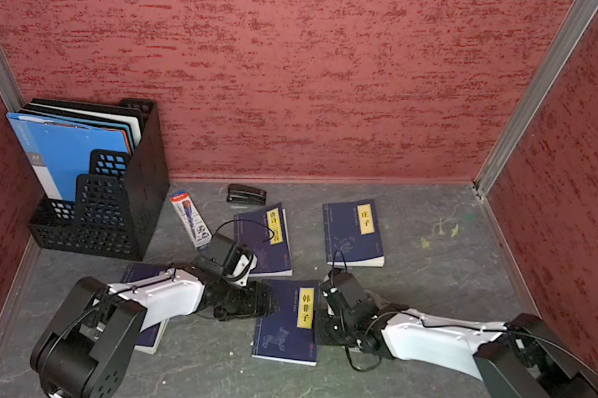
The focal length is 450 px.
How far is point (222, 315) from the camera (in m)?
0.883
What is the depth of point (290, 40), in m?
0.939
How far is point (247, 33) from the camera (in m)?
0.931
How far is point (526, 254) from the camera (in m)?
1.100
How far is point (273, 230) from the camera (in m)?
1.098
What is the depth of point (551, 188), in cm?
100.5
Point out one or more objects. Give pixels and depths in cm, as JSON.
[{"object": "blue folder in organizer", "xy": [63, 154], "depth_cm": 92.7}, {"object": "black mesh file organizer", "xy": [117, 185], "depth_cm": 86.7}, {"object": "dark folders in organizer", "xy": [130, 119], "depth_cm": 91.7}]
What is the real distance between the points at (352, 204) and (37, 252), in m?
0.800
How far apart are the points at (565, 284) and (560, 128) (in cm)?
33.5
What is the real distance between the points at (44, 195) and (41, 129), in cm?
21.7
